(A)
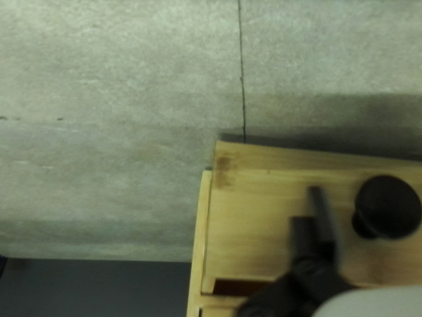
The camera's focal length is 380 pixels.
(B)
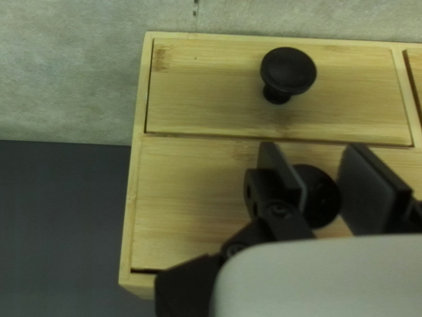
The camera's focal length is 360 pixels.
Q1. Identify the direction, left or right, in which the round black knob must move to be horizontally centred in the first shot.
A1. left

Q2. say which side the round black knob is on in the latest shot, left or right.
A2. right

